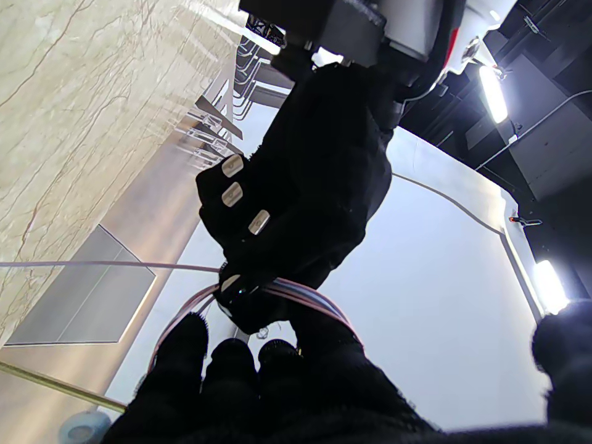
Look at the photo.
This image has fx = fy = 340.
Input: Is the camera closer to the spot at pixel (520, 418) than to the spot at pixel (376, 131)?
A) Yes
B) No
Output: B) No
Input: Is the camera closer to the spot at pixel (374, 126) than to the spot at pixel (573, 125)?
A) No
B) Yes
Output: B) Yes
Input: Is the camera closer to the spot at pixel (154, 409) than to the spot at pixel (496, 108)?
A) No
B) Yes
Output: B) Yes
